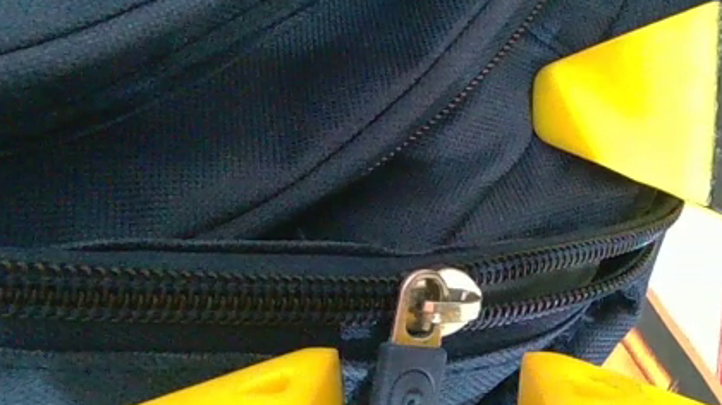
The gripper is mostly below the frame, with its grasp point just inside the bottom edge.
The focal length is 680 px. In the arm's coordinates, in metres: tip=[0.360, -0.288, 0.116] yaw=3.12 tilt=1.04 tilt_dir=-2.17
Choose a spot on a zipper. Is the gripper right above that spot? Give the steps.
Zipper: at (138, 285)
Spot straight below the gripper: (432, 386)
Gap right in the image ~ -0.038 m
Gap up in the image ~ 0.011 m
Image right, in the arm's axes = (cos(yaw), sin(yaw)) = (cos(3.12), sin(3.12)) = (-1.000, 0.022)
Image up, in the arm's axes = (-sin(yaw), cos(yaw)) = (-0.022, -1.000)
Move = gap right * image right + gap up * image up = -0.038 * (-1.000, 0.022) + 0.011 * (-0.022, -1.000) = (0.038, -0.012) m
New position = tip + move = (0.360, -0.288) + (0.038, -0.012) = (0.398, -0.300) m
Length of the move = sqrt(0.038**2 + (-0.012)**2) = 0.040 m
Lined up (within 0.02 m)? 0.040 >= 0.02, so no
